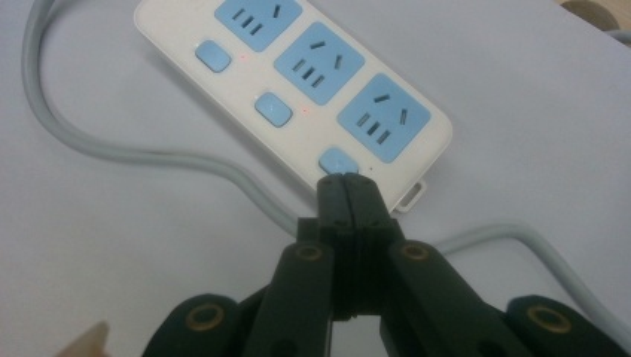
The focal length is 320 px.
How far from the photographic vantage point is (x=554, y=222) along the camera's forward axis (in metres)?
0.180

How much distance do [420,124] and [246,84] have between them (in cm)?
8.8

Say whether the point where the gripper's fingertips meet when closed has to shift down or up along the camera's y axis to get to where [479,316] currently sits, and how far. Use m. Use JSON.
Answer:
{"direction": "down", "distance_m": 0.017}

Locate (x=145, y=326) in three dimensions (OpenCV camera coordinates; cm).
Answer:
(-8.9, 7.8, 16.9)

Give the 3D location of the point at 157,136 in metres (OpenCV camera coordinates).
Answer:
(-0.091, -0.024, 0.186)

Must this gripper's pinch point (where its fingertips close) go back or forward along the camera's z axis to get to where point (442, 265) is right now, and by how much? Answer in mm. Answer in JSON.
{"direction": "back", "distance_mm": 44}

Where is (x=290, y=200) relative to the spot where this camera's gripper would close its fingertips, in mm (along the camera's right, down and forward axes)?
(-22, 6, 68)

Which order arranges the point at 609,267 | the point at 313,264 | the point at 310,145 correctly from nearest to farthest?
the point at 313,264 < the point at 310,145 < the point at 609,267

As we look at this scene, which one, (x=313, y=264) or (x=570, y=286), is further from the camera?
(x=570, y=286)

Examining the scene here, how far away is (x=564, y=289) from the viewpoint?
17.3 centimetres

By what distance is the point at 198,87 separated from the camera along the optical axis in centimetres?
16.4

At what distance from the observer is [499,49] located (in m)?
0.196

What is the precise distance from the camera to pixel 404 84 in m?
0.160

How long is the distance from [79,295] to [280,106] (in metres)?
0.147

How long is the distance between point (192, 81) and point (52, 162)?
0.098 metres

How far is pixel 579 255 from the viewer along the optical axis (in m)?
0.177

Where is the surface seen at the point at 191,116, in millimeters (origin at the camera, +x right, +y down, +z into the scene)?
(-72, -36, 188)

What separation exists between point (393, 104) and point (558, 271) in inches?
5.06

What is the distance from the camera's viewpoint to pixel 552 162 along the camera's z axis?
0.608ft

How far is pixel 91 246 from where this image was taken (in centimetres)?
17.6

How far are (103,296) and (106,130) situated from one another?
9.3 centimetres

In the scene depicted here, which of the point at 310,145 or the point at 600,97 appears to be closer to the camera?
the point at 310,145

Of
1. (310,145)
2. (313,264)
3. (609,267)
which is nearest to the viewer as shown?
(313,264)

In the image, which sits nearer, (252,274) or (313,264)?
(313,264)

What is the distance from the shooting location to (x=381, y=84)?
0.524ft

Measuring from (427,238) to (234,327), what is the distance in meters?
0.145

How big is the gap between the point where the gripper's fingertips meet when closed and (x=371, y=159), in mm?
48
